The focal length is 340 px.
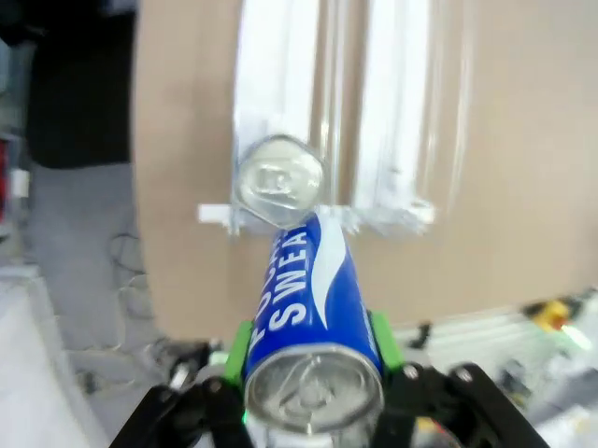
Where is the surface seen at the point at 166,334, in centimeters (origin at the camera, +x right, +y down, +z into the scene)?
(-16.5, 11.0, 36.7)

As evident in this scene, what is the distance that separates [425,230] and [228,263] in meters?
0.23

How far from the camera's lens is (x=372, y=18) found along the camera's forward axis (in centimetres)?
27.4

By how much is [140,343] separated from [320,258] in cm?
149.0

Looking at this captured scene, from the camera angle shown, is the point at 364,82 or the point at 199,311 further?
the point at 199,311

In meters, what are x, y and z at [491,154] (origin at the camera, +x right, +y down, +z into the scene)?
(0.224, -0.105, 0.356)

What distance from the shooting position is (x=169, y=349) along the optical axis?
138.5 cm

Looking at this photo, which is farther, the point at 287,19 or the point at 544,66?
the point at 544,66

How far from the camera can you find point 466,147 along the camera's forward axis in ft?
1.14

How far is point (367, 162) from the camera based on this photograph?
327 millimetres

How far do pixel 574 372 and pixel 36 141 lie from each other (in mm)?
1597

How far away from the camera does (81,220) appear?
114.0 cm

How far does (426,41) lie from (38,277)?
5.272 ft

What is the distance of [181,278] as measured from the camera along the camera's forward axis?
0.35 meters

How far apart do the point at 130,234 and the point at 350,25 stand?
1186mm

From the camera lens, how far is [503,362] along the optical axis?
28.20 inches

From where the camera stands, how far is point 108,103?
0.66 m

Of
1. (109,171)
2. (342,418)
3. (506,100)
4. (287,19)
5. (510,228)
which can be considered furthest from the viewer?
(109,171)

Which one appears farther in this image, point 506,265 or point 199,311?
point 506,265

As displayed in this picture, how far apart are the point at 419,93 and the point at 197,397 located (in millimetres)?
329

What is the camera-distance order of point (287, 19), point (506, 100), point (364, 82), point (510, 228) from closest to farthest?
point (287, 19) < point (364, 82) < point (506, 100) < point (510, 228)

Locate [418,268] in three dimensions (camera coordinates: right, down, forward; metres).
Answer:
(0.136, 0.033, 0.395)

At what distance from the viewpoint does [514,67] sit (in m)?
0.32
